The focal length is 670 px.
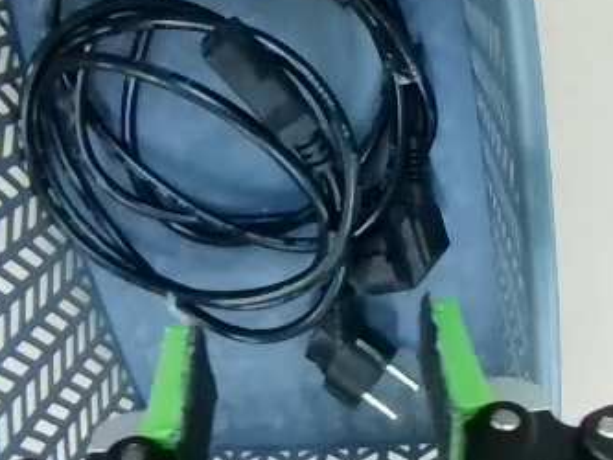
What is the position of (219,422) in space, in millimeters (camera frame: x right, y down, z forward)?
(-50, 111, 372)

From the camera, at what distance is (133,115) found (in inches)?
11.64

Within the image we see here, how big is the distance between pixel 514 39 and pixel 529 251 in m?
0.06

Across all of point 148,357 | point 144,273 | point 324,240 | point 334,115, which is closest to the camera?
point 334,115

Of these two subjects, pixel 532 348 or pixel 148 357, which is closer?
pixel 532 348

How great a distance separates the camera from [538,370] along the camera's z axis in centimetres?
17.8

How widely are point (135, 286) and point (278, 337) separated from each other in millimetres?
89

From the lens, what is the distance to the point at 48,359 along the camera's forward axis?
0.30 m

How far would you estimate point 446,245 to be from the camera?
0.914 ft

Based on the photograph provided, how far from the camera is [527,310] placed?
0.18 metres

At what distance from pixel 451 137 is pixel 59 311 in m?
0.20

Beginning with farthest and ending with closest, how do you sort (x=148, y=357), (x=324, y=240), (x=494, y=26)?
(x=148, y=357)
(x=324, y=240)
(x=494, y=26)

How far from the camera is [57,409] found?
30.0 centimetres

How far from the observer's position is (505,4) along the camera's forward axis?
13.8 cm

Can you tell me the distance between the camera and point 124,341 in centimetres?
35.9

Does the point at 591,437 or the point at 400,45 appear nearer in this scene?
the point at 591,437

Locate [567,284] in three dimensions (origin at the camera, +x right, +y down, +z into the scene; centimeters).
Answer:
(12.3, 2.7, 29.9)

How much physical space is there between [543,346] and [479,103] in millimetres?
112

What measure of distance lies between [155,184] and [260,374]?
11.9 centimetres

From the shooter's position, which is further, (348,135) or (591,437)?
(348,135)

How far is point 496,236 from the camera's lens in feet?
0.85

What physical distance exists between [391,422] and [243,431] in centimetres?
8.5

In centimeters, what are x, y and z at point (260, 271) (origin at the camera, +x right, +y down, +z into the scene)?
(-2.2, 2.0, 32.3)
